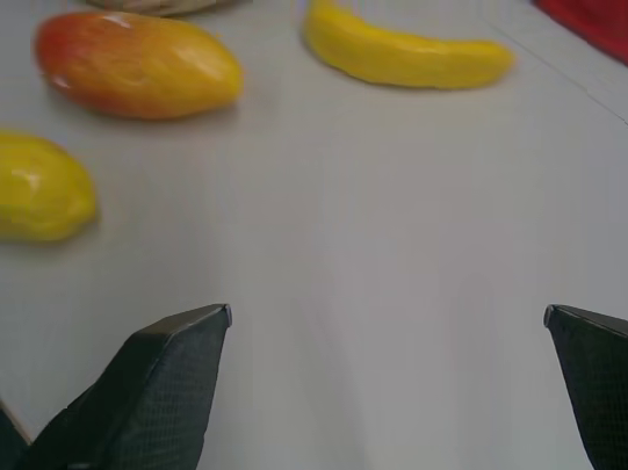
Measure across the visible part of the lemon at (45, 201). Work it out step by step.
Real span ≈ 4.5 cm
Edges: (45, 138), (45, 241)
Apparent span = 241 - 138 = 103 px
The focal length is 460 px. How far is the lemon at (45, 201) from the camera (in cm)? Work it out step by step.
Distance from the camera = focal length · real span / apparent span = 460 · 4.5 / 103 = 20.1 cm
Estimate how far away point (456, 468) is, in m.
0.193
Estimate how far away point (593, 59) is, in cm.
39.1
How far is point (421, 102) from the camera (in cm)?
31.6
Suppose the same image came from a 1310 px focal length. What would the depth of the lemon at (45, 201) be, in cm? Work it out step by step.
Distance from the camera = focal length · real span / apparent span = 1310 · 4.5 / 103 = 57.2 cm
